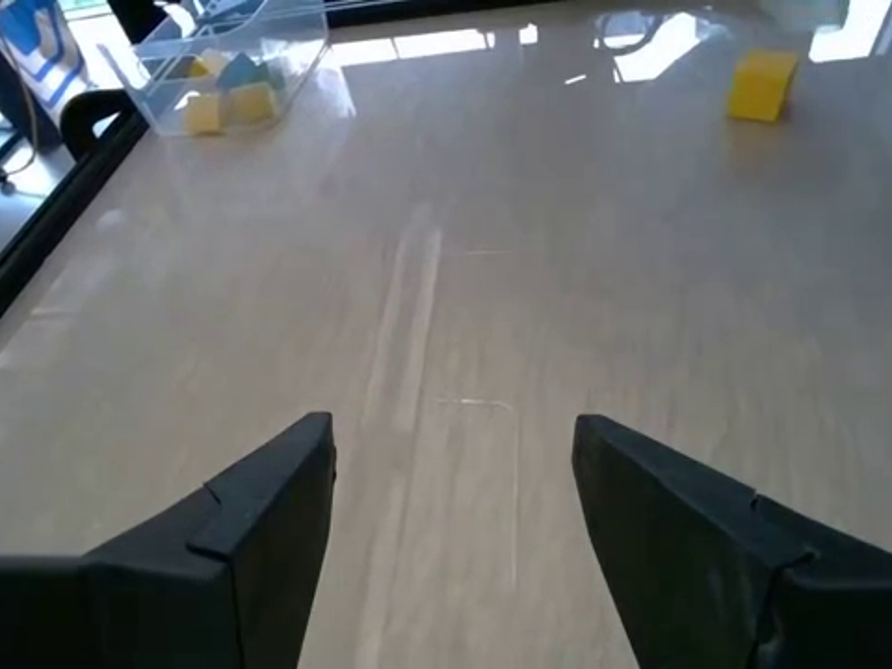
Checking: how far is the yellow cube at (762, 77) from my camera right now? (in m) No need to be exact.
0.35 m
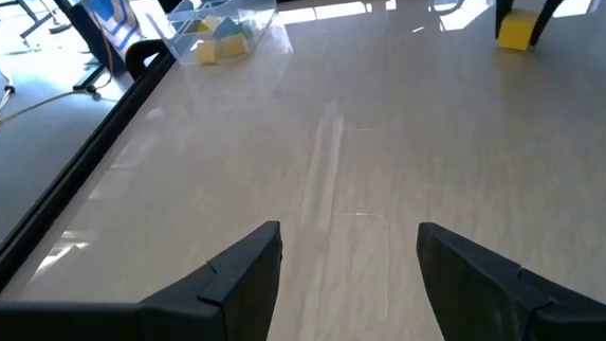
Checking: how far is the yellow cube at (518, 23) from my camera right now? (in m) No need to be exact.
0.35 m
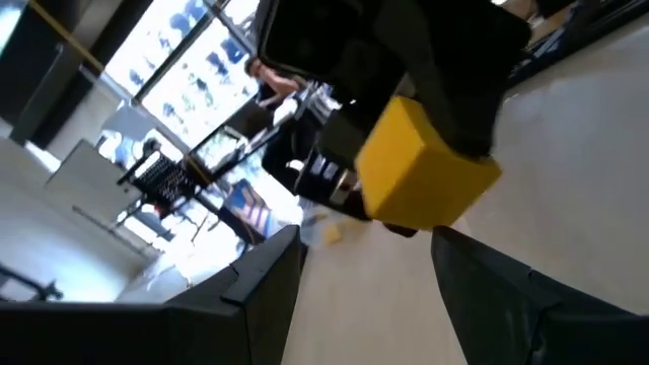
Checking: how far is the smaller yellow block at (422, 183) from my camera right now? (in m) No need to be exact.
0.10 m
